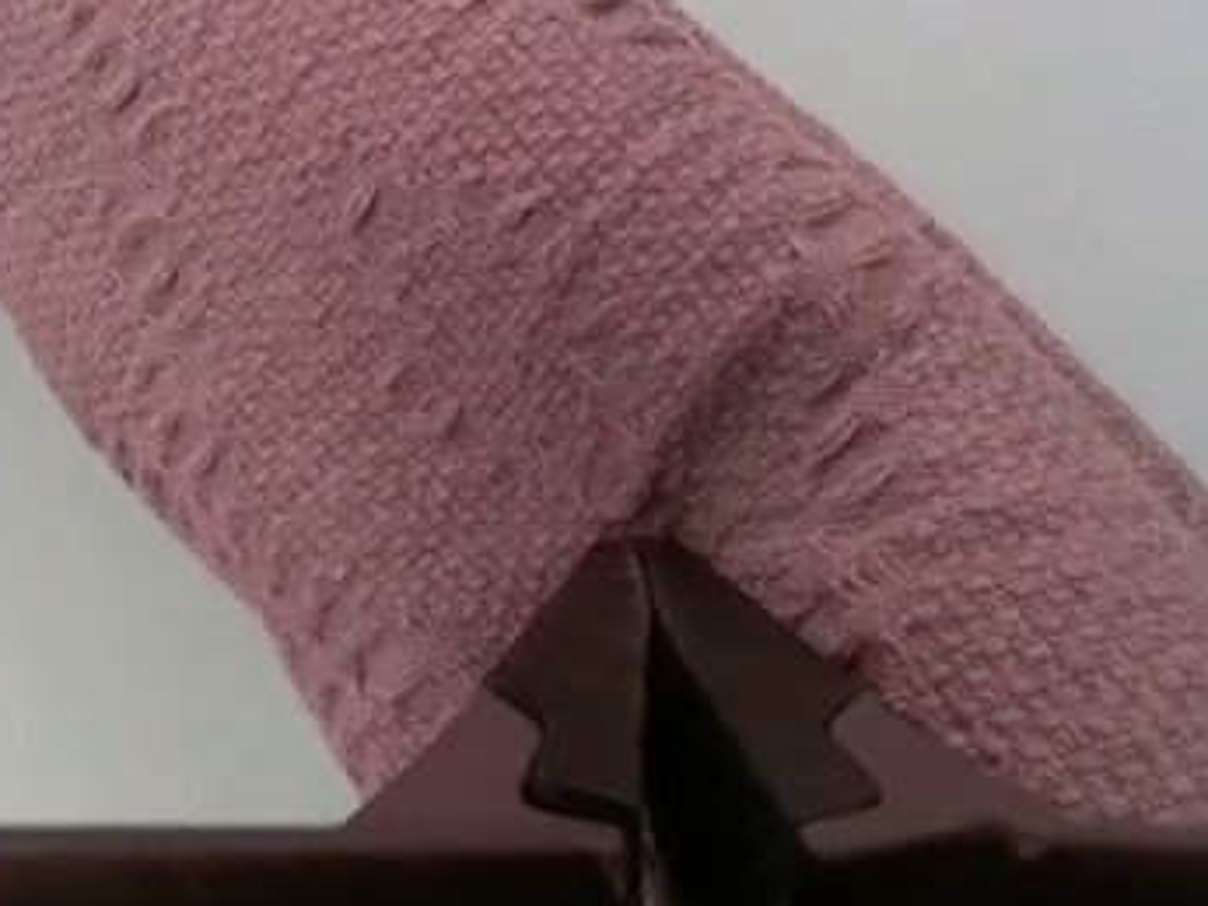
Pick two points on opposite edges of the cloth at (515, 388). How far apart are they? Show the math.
Real size ~ 7.9 cm
Opposite edges: (271, 628), (796, 113)
Apparent size = sqrt((796 - 271)**2 + (628 - 113)**2) = 735 px
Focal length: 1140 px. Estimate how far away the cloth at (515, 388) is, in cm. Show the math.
Distance = focal length * real size / apparent size = 1140 * 7.9 / 735 = 12.3 cm
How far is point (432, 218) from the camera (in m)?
0.116
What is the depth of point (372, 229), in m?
0.119
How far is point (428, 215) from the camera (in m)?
0.116
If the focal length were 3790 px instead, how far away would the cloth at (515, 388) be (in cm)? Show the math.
Distance = focal length * real size / apparent size = 3790 * 7.9 / 735 = 40.7 cm
